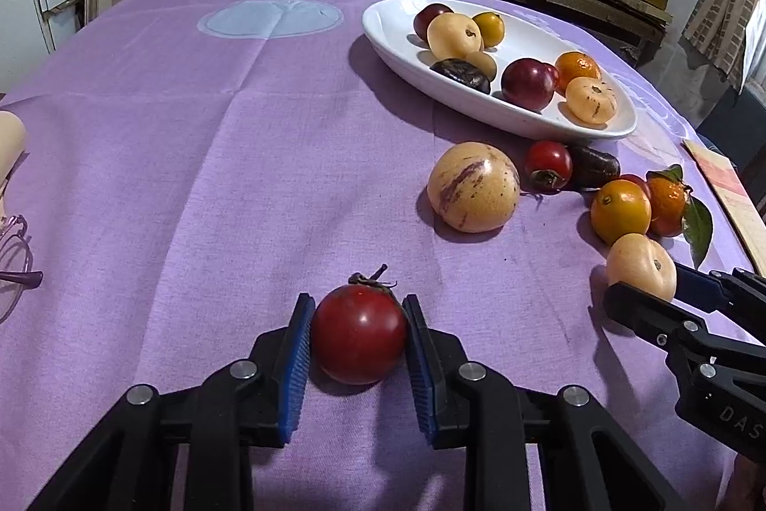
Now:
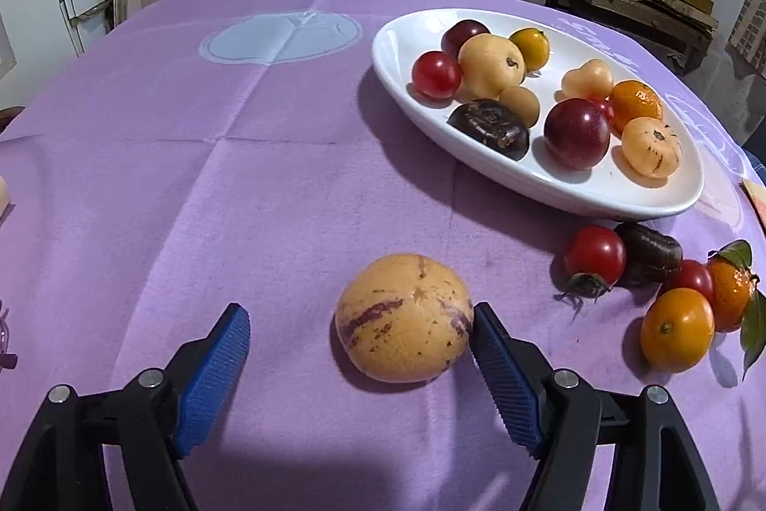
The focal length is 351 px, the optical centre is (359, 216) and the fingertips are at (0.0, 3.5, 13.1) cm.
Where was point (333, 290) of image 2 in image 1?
[358, 186]
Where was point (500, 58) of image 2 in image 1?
[461, 30]
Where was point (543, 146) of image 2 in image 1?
[501, 94]
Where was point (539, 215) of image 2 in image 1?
[501, 139]
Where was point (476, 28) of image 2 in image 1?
[442, 9]
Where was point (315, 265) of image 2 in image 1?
[338, 171]
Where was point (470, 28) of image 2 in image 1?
[437, 10]
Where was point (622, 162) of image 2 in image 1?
[568, 112]
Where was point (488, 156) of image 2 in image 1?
[463, 90]
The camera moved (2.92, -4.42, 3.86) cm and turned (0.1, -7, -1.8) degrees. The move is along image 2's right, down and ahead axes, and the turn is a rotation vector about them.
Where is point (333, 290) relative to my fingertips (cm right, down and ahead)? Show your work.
Same point in image 1: (358, 186)
Lens distortion: small
Without the rotation = (358, 186) rotated by (-0.1, 7, 1.8) degrees = (402, 187)
Shift in y = 187 - 290 = -103 px
Pixels from centre = 187 - 216 = -29 px
Depth = (focal length × move down - pixels from centre × move ahead) / shift = (351 × (-4.42) - (-29) × 3.86) / (-103) = (-1551.42 - (-111.94)) / (-103) = -1439.48 / (-103) = 14.0 cm
Right of the camera = (x - centre x) × depth / focal length = (333 - 359) × 14.0 / 351 = -1.0 cm
Down from the camera = (y - centre y) × depth / focal length = (290 - 216) × 14.0 / 351 = 3.0 cm
From the fingertips = (right, down, depth) - fingertips = (-1.0, 3.0, 14.0) - (0.0, 3.5, 13.1) = (-1.0, -0.5, 0.9) cm
Between the fingers? maybe
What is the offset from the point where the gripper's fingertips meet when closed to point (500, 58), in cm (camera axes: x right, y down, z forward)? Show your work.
Same point in image 1: (461, 30)
Lens distortion: too large to triangulate
Depth by eye ≈ 19.0 cm
Right of the camera ≈ 8.8 cm
Down from the camera ≈ -9.8 cm
From the fingertips = (right, down, depth) - fingertips = (8.8, -9.8, 19.0) - (0.0, 3.5, 13.1) = (8.8, -13.3, 5.9) cm
Between the fingers? no
